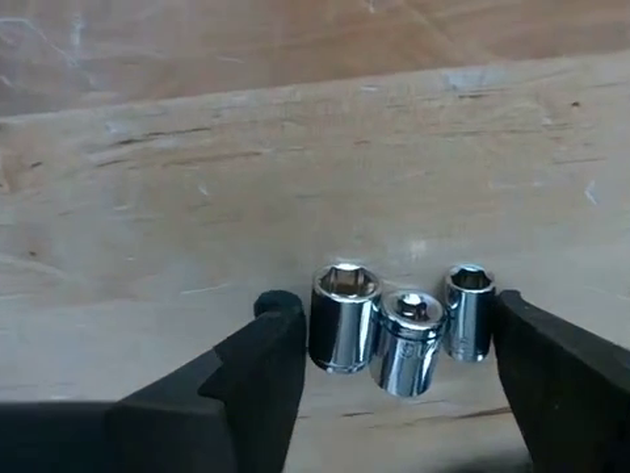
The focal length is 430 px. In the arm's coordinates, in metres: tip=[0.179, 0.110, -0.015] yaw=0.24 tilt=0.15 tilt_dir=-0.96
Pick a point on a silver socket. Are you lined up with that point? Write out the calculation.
Silver socket: at (345, 284)
Where the gripper would land: (401, 310)
Offset right in the picture ≈ -0.014 m
Offset up in the picture ≈ 0.014 m
Picture right, in the arm's axes = (cos(yaw), sin(yaw)) = (cos(0.24), sin(0.24)) = (0.971, 0.238)
Picture up, in the arm's axes = (-sin(yaw), cos(yaw)) = (-0.238, 0.971)
Move = offset right · picture right + offset up · picture up = -0.014 · (0.971, 0.238) + 0.014 · (-0.238, 0.971) = (-0.017, 0.010) m
New position = tip + move = (0.179, 0.110) + (-0.017, 0.010) = (0.162, 0.120) m
Distance to move = √((-0.017)² + 0.010²) = 0.01972 m
Lined up (within 0.02 m)? 0.01972 < 0.02, so yes
